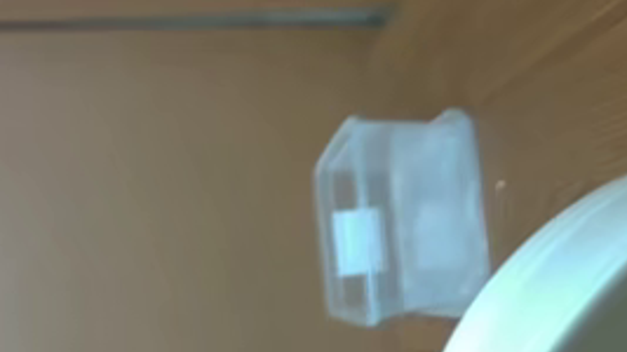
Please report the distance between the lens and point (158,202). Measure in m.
1.04 meters.

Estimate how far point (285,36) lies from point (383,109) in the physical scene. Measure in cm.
19 centimeters.

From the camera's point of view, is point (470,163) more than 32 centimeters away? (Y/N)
Y.

